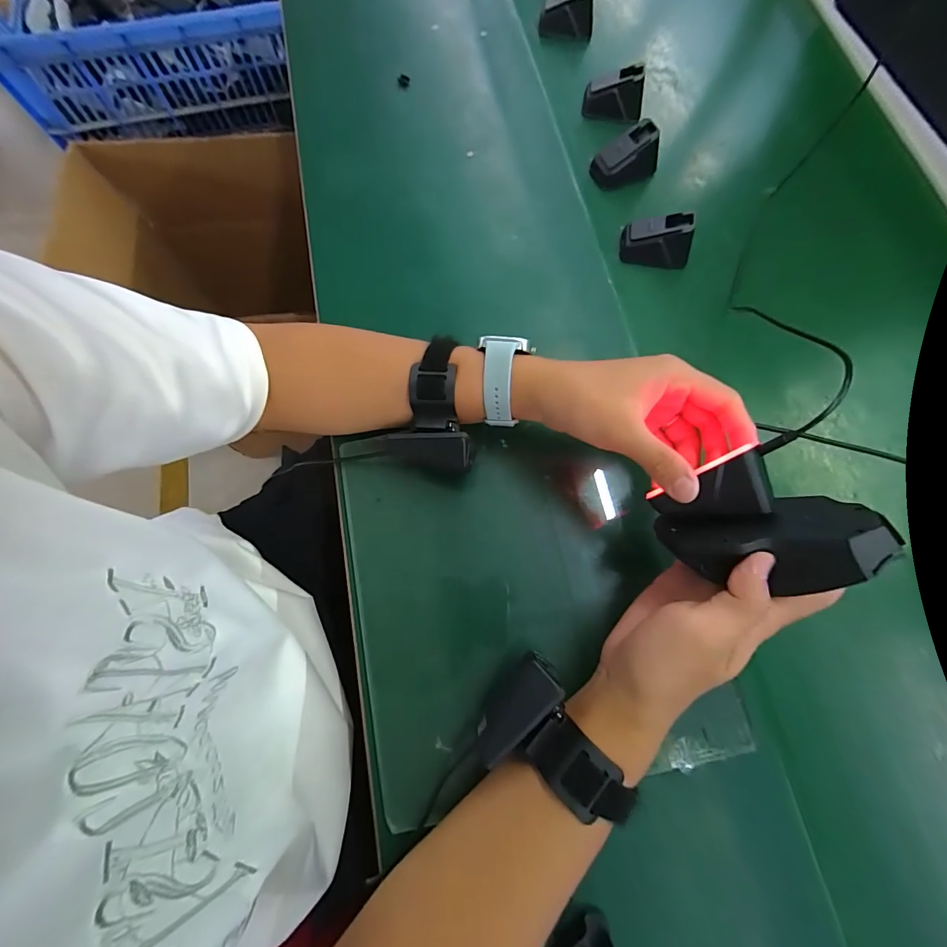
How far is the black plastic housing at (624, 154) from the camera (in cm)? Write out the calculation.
Endpoints: (592, 179), (659, 131)
True size ≈ 8.8 cm
Apparent size = sqrt((659 - 592)^2 + (179 - 131)^2) = 82 px
Focal length ≈ 420 px
Distance from the camera = focal length * true size / apparent size = 420 * 8.8 / 82 = 45.1 cm
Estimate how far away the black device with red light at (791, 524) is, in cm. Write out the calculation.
Endpoints: (648, 493), (903, 547)
True size ≈ 15.6 cm
Apparent size = sqrt((903 - 648)^2 + (547 - 493)^2) = 261 px
Distance from the camera = focal length * true size / apparent size = 420 * 15.6 / 261 = 25.1 cm
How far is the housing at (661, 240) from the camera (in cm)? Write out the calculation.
Endpoints: (619, 239), (692, 239)
True size ≈ 7.3 cm
Apparent size = 692 - 619 = 73 px
Distance from the camera = focal length * true size / apparent size = 420 * 7.3 / 73 = 42.0 cm
